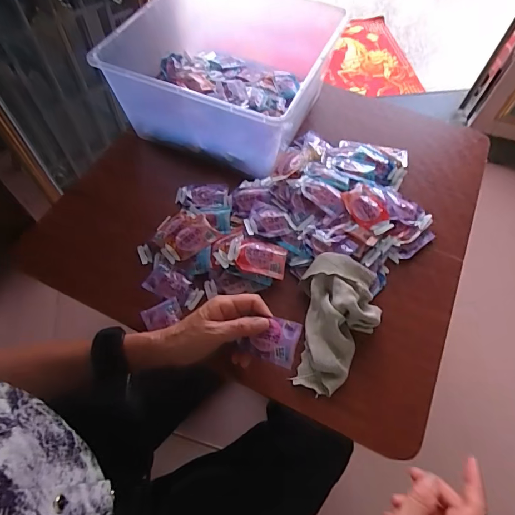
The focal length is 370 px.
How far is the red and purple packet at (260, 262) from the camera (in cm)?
49.9
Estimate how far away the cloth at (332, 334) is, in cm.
45.5
